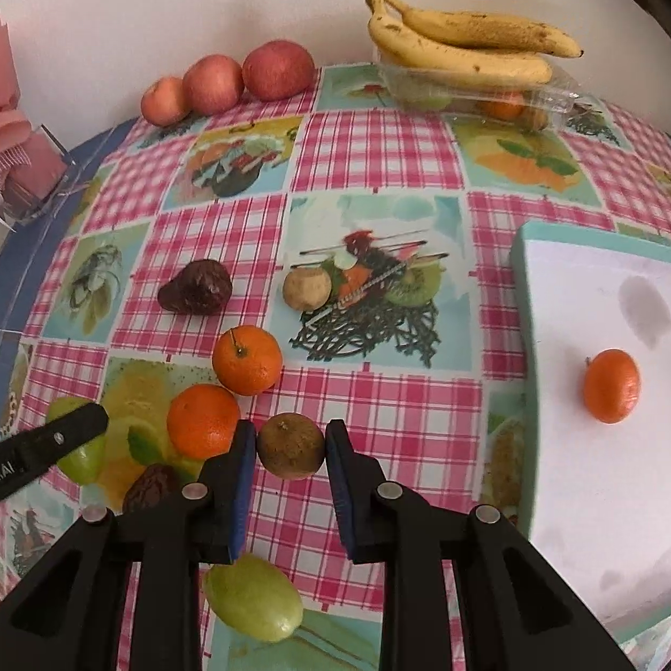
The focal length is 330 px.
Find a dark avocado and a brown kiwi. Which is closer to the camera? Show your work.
Dark avocado: pixel (196, 287), depth ~ 18.2 cm
Brown kiwi: pixel (291, 444), depth ~ 11.6 cm
Compare the depths: 11.6 < 18.2
Closer: brown kiwi
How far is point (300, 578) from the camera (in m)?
0.137
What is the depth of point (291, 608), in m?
0.112
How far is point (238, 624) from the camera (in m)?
0.107
